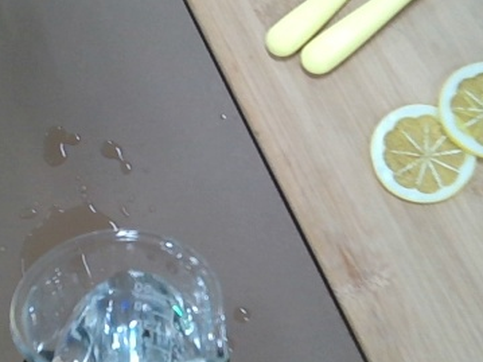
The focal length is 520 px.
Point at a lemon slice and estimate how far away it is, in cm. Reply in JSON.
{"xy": [420, 164], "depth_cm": 30.3}
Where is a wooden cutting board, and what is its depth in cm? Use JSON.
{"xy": [462, 292], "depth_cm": 29.2}
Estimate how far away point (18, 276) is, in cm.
36.6
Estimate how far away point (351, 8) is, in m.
0.325
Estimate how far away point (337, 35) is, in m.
0.319
